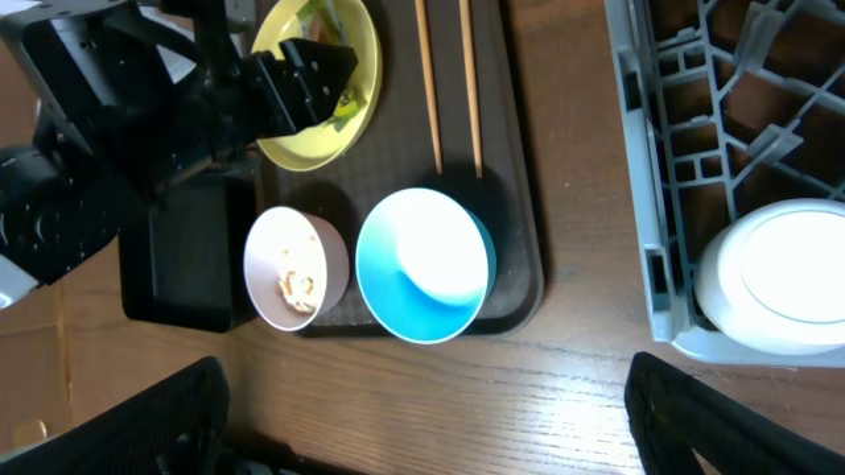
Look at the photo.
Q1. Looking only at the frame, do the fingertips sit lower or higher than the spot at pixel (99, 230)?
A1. Lower.

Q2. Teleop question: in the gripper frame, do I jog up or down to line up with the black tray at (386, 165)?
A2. Down.

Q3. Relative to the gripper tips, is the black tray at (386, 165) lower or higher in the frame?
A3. Higher.

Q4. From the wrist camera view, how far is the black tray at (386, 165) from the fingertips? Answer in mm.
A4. ~320 mm.

